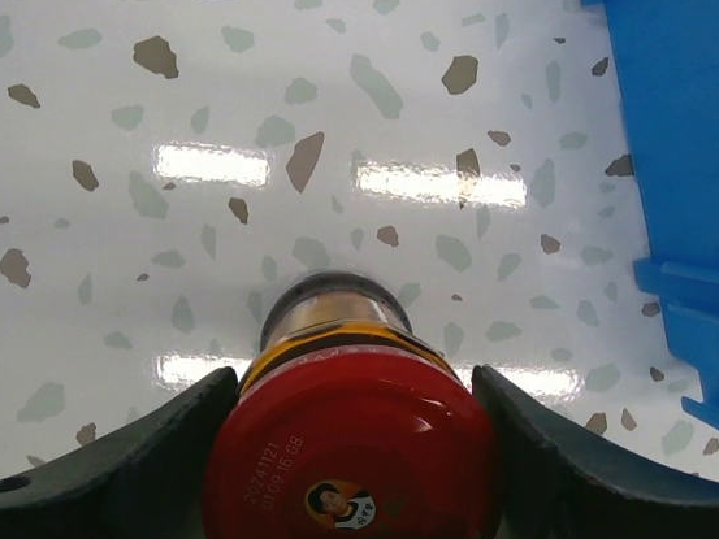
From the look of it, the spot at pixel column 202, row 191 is 0.227 m from the camera.
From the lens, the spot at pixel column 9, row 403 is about 0.231 m away.
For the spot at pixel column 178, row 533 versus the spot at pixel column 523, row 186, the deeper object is the spot at pixel column 523, row 186.
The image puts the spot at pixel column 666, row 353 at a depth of 0.252 m.
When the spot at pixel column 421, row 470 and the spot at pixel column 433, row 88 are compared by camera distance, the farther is the spot at pixel column 433, row 88.
